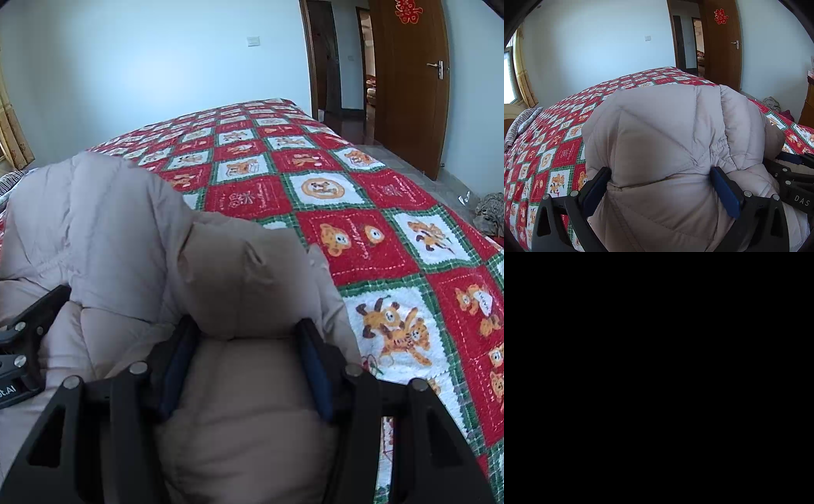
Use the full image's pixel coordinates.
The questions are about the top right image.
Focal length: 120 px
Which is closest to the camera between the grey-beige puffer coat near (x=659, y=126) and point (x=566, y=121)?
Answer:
The grey-beige puffer coat near (x=659, y=126)
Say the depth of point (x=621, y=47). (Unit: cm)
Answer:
About 145.1 centimetres
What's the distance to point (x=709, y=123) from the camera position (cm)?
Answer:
About 10.4 centimetres
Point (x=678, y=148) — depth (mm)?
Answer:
About 97 millimetres
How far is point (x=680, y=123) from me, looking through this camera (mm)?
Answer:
About 101 millimetres
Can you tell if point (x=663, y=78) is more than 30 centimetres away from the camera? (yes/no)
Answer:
Yes
